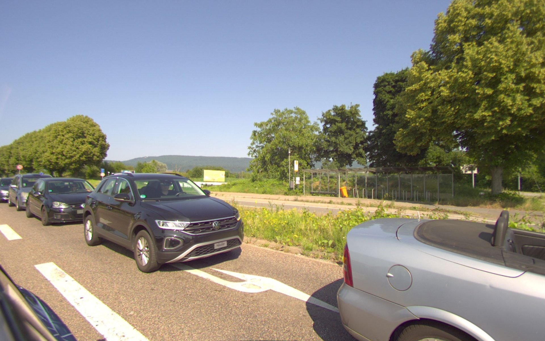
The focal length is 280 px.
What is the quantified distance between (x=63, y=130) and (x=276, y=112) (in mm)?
59382

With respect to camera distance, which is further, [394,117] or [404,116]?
[394,117]

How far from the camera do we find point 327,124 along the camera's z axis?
34.5m

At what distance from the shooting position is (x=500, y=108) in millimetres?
14563

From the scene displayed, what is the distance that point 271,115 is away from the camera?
36791 millimetres

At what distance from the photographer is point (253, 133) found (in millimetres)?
37640

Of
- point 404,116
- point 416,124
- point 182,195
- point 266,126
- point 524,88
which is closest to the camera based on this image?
point 182,195

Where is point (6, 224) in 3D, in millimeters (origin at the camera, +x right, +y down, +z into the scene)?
(-8296, 1692, 8981)

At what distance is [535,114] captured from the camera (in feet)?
46.4

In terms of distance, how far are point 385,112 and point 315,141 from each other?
8275 mm

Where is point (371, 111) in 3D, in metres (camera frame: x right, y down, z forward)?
(11.33, -6.15, 30.90)

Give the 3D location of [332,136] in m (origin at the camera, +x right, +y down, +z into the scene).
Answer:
(7.40, -3.67, 32.48)

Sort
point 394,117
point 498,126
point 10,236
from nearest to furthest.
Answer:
1. point 10,236
2. point 498,126
3. point 394,117

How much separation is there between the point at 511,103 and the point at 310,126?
26259 millimetres

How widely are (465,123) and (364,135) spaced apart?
14.9m

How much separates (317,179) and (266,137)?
27.3ft

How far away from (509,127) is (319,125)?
24934mm

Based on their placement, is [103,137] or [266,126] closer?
[266,126]

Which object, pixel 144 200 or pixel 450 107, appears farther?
pixel 450 107

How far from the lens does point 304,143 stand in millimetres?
32199

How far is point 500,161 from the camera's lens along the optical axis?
58.8 ft

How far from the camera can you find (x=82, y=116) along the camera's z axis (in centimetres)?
7334

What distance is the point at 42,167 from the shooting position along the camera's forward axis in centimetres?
7992
